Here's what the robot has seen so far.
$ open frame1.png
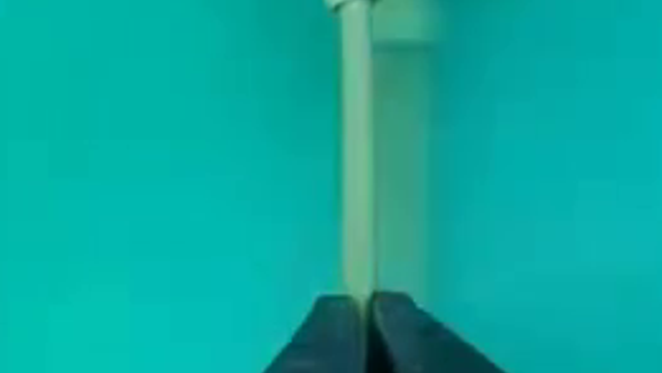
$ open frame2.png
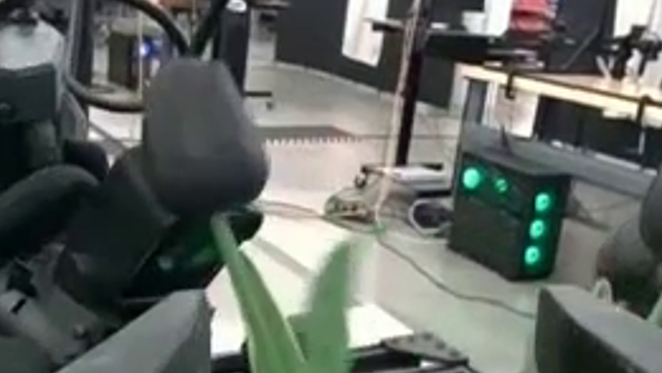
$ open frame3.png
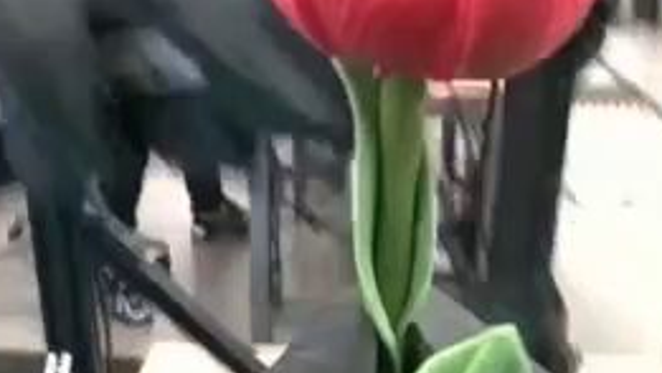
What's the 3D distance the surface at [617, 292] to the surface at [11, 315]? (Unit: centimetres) 209.2 centimetres
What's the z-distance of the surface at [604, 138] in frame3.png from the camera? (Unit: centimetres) 456.4 centimetres
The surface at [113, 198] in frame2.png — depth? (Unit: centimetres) 26.5 centimetres
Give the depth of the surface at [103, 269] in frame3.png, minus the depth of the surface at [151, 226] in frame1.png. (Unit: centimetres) 51.7 centimetres
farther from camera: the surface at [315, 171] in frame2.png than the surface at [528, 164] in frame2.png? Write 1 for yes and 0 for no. 1
